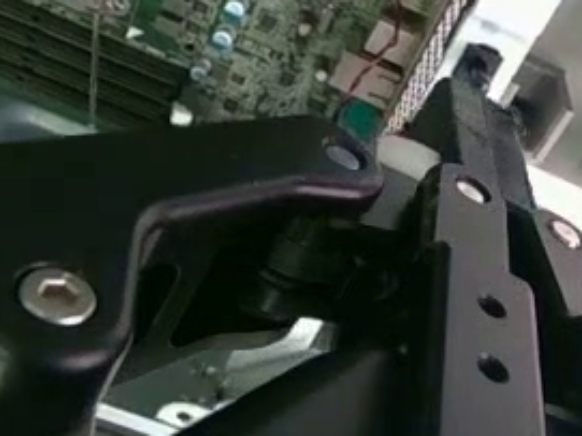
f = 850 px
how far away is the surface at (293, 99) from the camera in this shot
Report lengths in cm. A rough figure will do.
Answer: 38 cm.
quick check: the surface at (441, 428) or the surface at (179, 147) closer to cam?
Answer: The surface at (441, 428).
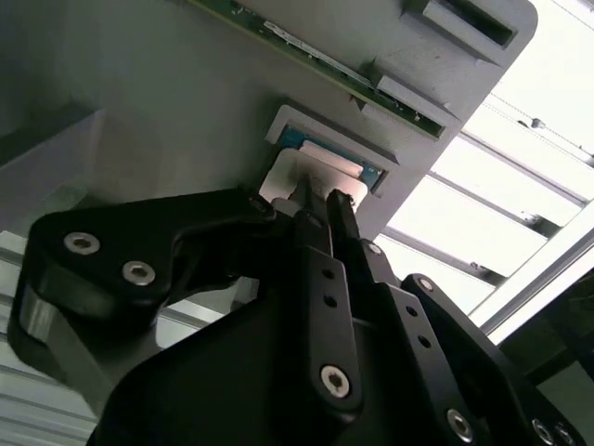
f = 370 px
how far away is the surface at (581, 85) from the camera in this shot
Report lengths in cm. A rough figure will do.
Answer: 16 cm.
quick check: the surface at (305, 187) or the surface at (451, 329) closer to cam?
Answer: The surface at (451, 329).
